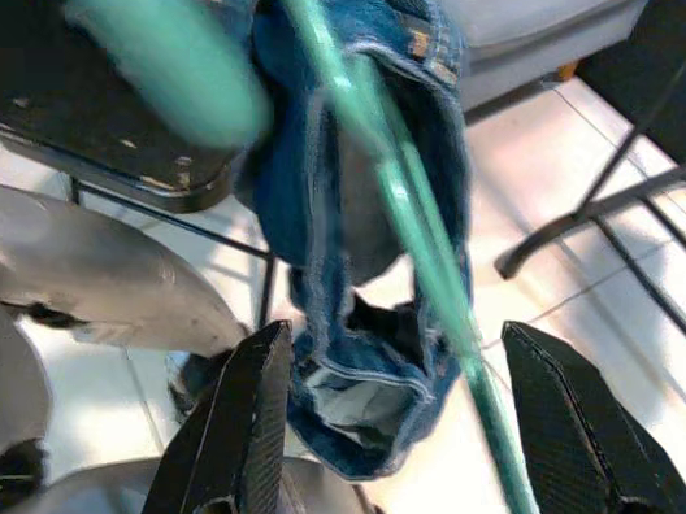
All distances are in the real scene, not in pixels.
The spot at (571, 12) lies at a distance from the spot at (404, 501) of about 80.9 centimetres.
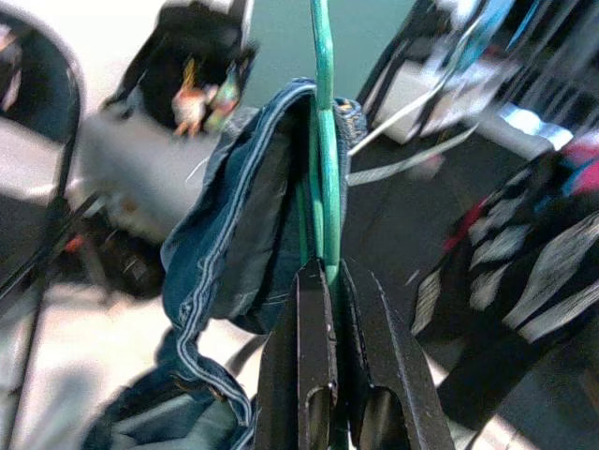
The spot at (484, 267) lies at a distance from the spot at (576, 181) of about 16.0 centimetres.
